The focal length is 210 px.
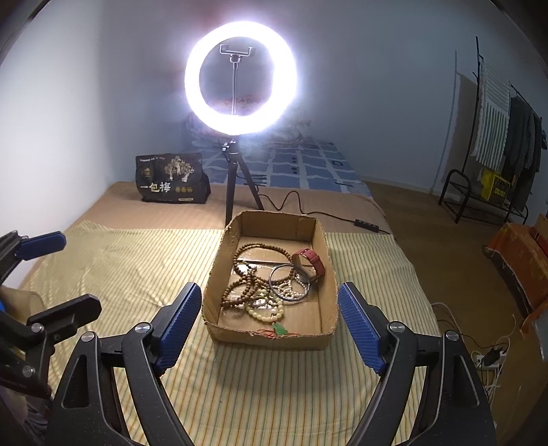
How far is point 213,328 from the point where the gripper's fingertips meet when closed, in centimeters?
13.9

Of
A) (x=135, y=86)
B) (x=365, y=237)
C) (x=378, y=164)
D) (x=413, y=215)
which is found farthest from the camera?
(x=378, y=164)

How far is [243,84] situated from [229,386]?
5.329ft

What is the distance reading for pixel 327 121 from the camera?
147.9 cm

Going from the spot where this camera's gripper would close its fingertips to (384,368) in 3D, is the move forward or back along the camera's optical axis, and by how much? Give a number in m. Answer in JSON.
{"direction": "back", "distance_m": 0.072}

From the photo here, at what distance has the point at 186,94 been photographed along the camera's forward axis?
0.39 metres

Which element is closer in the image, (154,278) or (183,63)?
(154,278)

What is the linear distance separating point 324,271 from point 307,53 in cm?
163.0

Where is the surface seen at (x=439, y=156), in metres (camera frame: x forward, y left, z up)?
(1.419, -1.604, 0.673)

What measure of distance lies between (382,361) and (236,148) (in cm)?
47.1

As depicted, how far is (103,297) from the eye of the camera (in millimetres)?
288

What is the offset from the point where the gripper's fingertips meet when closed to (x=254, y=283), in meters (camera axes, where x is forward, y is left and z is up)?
(0.214, 0.026, -0.056)

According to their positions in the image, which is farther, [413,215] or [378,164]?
[378,164]

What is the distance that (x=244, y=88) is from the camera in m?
1.28

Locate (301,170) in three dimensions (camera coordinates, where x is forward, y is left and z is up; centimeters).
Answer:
(89.4, -14.2, 25.1)

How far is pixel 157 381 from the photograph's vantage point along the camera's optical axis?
0.05 metres

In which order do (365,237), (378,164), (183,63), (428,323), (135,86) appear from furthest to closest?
1. (378,164)
2. (183,63)
3. (135,86)
4. (365,237)
5. (428,323)

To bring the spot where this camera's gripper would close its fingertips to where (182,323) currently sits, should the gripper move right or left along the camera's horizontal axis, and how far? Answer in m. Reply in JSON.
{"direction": "left", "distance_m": 0.041}

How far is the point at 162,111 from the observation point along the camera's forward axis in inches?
35.31

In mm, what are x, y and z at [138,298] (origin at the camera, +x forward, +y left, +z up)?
(302, 229, -124)

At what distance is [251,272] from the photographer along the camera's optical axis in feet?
1.14

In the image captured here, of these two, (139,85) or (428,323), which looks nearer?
(428,323)

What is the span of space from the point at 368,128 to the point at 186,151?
139.4 centimetres

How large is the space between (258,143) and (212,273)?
1049 millimetres

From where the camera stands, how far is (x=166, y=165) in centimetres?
53.3

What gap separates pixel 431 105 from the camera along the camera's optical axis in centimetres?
118.9

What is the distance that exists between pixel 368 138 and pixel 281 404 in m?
1.81
